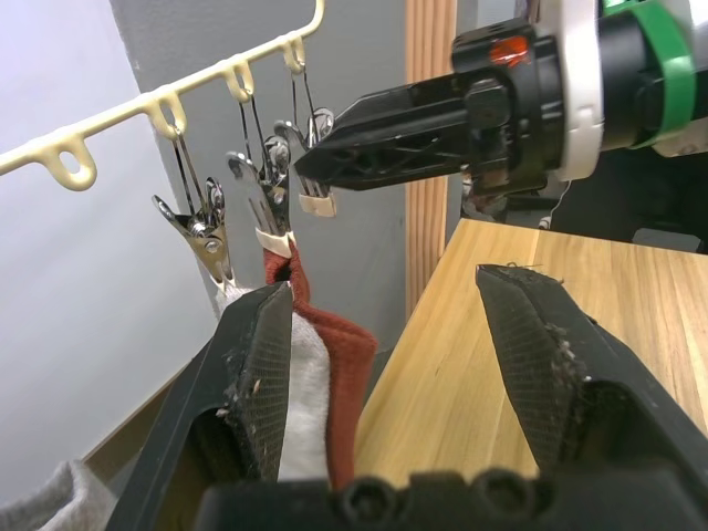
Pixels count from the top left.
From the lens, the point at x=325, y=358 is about 18 cm away.
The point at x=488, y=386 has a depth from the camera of 33 cm.
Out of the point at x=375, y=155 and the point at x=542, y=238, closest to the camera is the point at x=375, y=155.
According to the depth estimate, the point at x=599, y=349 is 7 cm from the camera.
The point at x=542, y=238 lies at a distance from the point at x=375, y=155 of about 40 cm.
